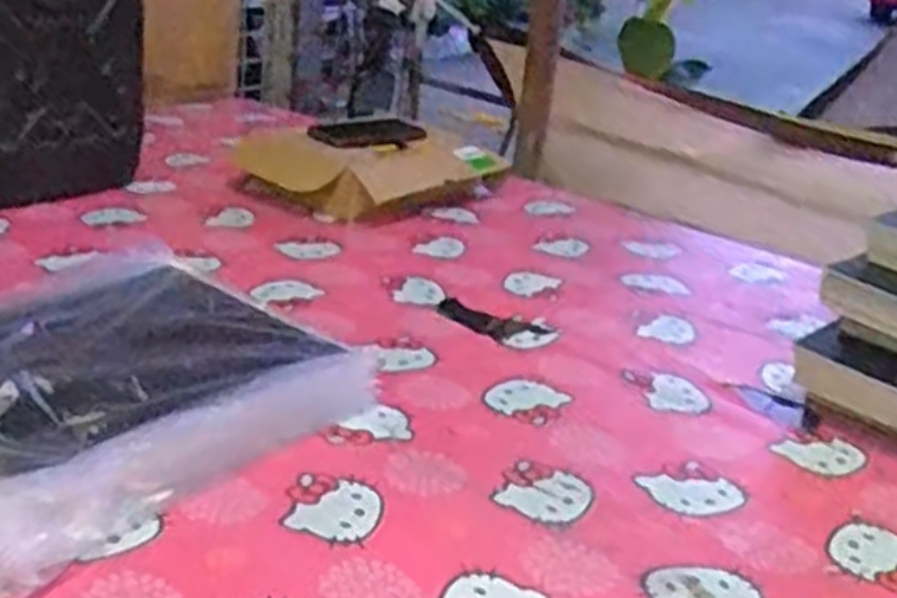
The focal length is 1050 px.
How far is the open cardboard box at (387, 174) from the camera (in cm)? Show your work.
Edges: (231, 158), (509, 168)
Actual size ~ 39.5 cm
Size in the image = sqrt((509 - 231)**2 + (168 - 158)**2) = 278 px
Depth = focal length * actual size / size in the image = 1050 * 39.5 / 278 = 149.2 cm
